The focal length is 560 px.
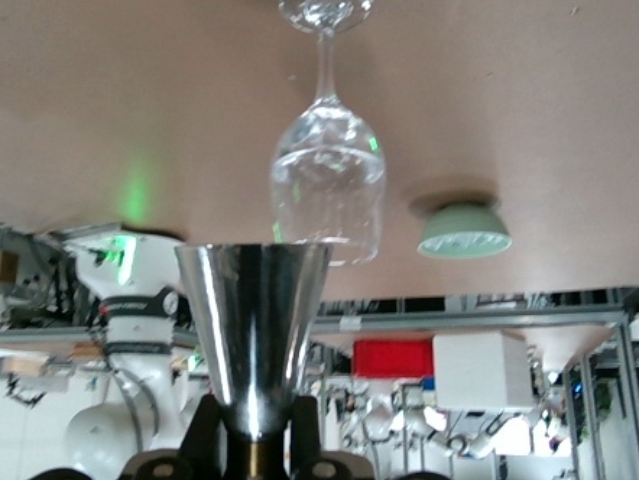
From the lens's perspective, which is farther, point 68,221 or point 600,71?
point 68,221

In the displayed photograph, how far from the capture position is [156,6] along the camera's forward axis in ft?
1.366

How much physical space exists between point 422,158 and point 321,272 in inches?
22.52

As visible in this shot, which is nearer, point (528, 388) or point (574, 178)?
point (574, 178)

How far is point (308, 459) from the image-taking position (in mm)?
124

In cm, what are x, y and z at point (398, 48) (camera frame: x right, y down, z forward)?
(6.6, -16.1, 47.4)

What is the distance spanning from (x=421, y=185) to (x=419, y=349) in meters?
1.753

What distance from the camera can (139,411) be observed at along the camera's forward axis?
2.834ft

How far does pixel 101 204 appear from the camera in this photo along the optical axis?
2.734 feet

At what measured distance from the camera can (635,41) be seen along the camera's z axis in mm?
466

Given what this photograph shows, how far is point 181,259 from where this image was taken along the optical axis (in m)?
0.132

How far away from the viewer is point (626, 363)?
1975mm

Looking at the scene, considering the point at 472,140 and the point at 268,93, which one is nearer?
the point at 268,93

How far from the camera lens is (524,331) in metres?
2.196

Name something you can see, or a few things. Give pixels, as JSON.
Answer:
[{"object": "wine glass", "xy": [326, 159]}]

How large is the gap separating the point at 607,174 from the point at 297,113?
421 mm

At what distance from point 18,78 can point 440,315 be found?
1832 millimetres

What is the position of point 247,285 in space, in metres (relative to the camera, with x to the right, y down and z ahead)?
(-0.016, 0.010, 0.123)
